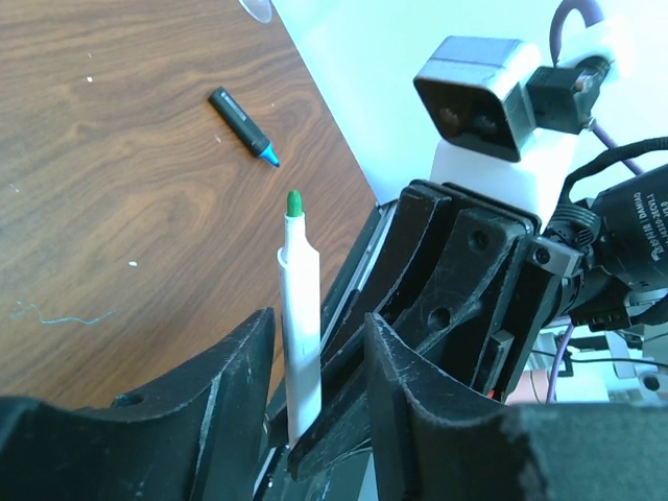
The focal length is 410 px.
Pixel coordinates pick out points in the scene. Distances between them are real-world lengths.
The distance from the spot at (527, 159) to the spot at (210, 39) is 16 in.
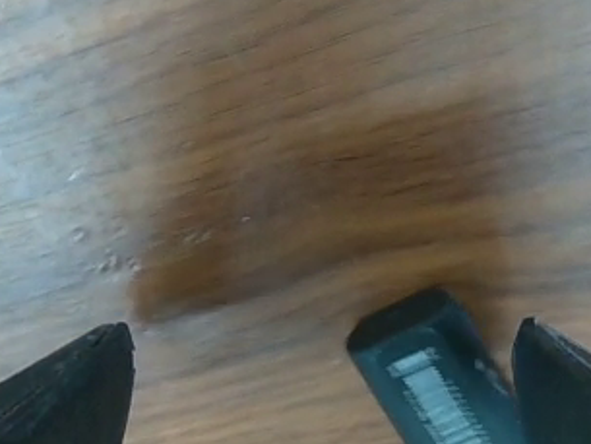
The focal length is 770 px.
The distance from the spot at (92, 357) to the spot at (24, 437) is 1 in.
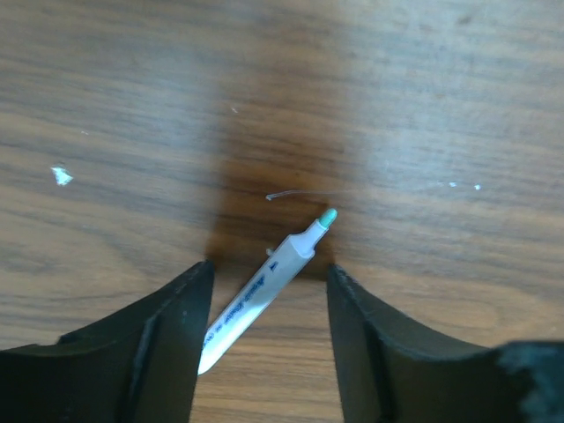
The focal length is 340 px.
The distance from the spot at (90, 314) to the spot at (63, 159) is 3 in.
